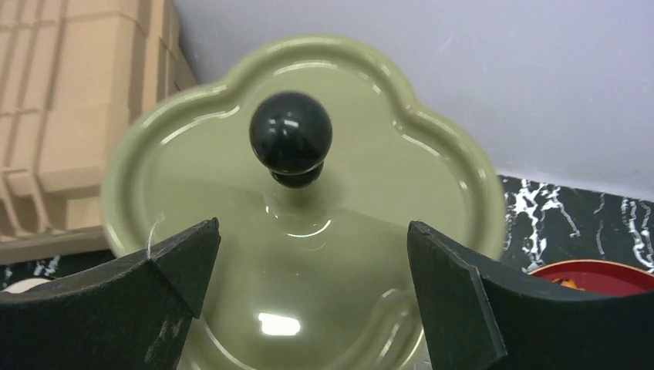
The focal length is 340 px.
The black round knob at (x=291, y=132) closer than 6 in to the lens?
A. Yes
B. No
A.
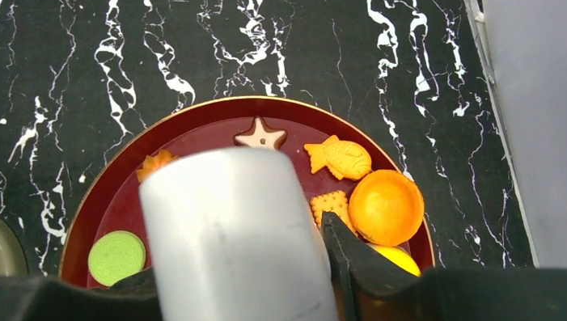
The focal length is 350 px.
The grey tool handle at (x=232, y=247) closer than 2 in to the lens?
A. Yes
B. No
B.
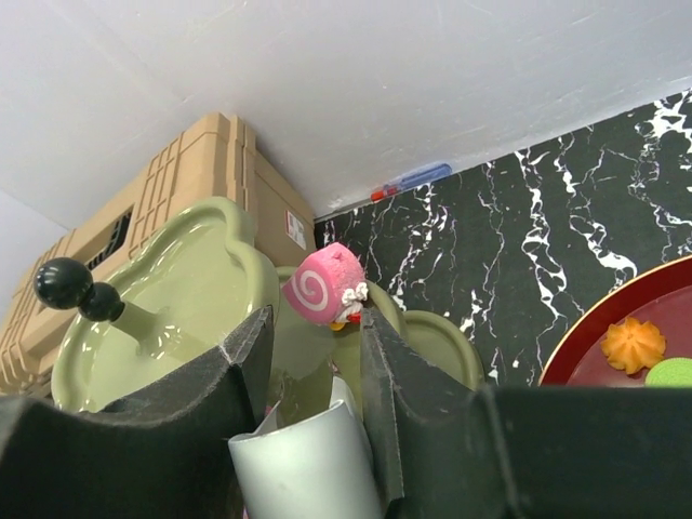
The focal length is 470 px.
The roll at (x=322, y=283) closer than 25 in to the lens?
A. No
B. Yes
B.
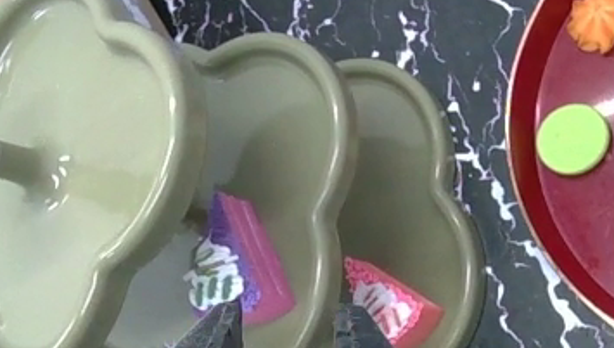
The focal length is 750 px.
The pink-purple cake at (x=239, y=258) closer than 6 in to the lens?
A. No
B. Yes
A.
